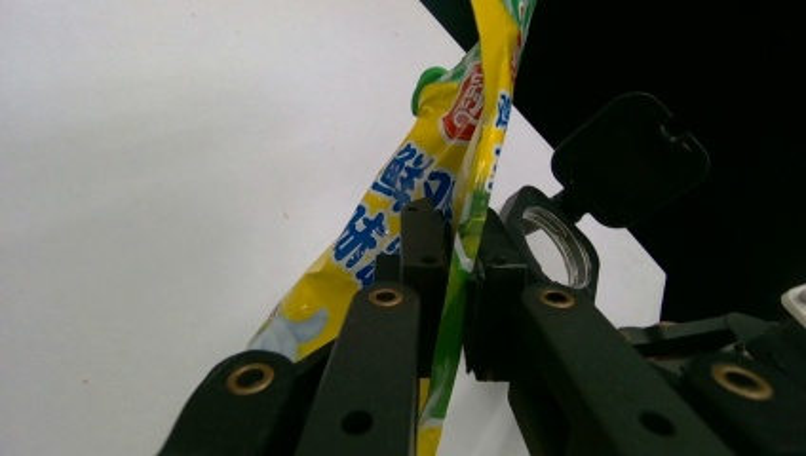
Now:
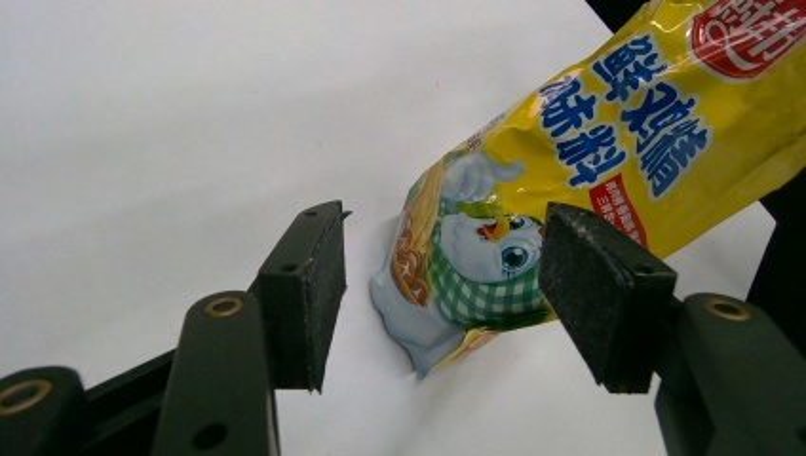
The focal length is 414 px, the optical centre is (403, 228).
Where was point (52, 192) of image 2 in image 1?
out of view
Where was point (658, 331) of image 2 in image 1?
on the gripper
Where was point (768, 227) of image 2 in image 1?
[660, 283]
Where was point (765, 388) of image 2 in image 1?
on the gripper
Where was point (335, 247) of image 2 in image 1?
on the gripper
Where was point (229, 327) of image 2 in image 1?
on the gripper
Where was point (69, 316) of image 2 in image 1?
out of view
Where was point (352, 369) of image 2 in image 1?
out of view
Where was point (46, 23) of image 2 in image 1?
out of view
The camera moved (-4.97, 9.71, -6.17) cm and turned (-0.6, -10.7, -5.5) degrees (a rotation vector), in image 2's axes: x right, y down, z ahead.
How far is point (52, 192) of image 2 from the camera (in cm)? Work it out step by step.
Match in image 1: out of view, so can't triangulate
Depth ≈ 17.0 cm
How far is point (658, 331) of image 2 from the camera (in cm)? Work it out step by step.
Match in image 1: it moves with the camera, so can't triangulate
Depth ≈ 7.2 cm
